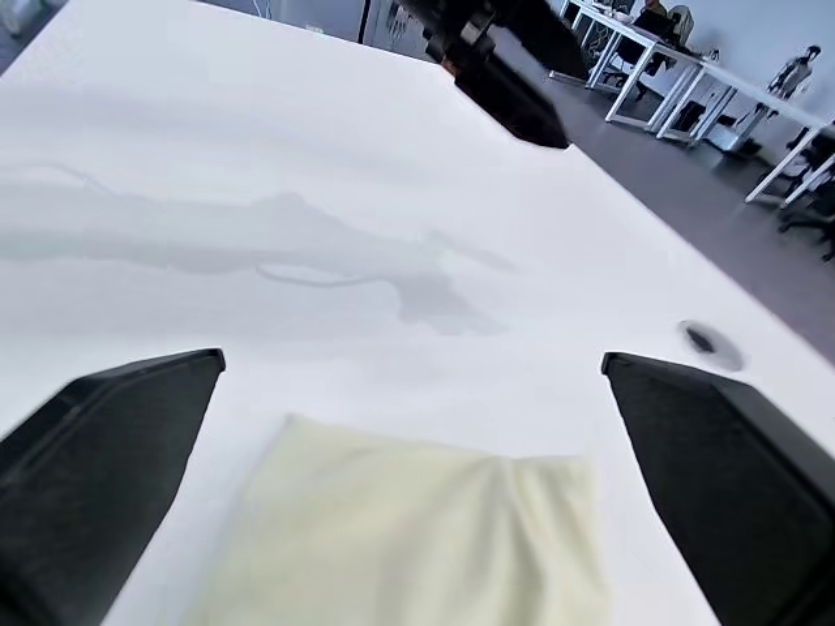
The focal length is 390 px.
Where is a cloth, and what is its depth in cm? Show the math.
Pixel: (360, 528)
Opposite edges: (235, 522), (592, 522)
Span in the image = 592 - 235 = 357 px
True span ≈ 16.7 cm
Distance from the camera = focal length · true span / span in the image = 390 · 16.7 / 357 = 18.2 cm
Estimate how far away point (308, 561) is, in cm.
15.3
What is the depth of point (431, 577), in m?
0.162
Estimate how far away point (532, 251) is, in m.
0.377
